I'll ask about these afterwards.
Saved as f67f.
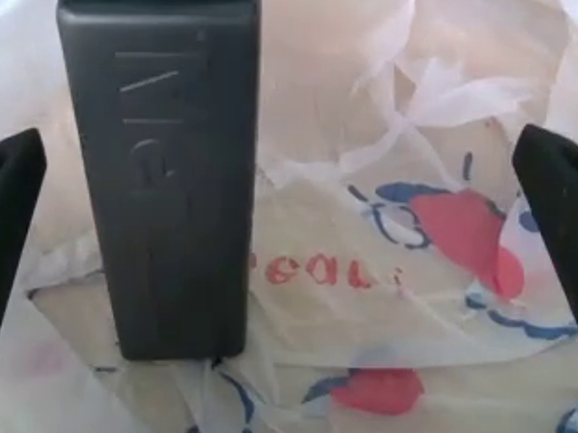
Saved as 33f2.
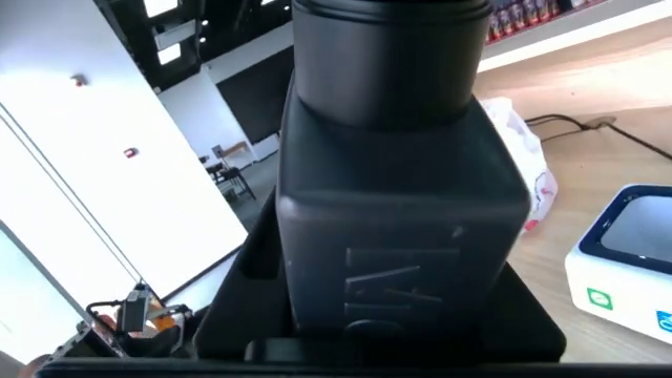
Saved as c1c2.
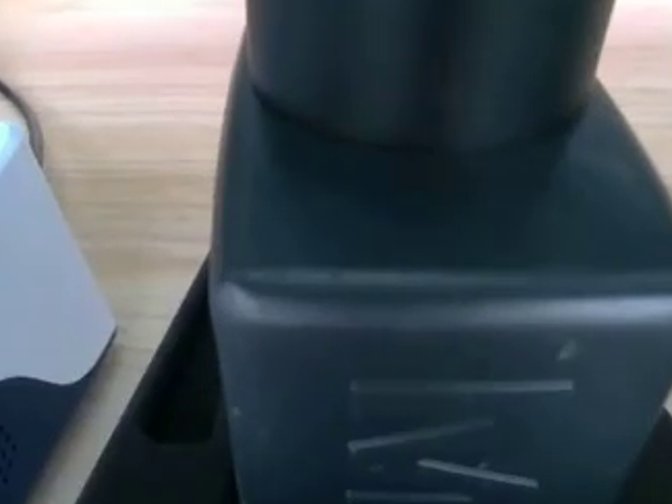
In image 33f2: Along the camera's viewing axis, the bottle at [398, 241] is 5.3 centimetres out.
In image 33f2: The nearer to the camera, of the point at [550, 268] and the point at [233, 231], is the point at [550, 268].
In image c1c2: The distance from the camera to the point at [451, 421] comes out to 5.7 centimetres.
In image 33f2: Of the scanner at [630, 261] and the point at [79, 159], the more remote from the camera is the point at [79, 159].
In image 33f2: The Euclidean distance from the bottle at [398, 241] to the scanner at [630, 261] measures 28.8 centimetres.
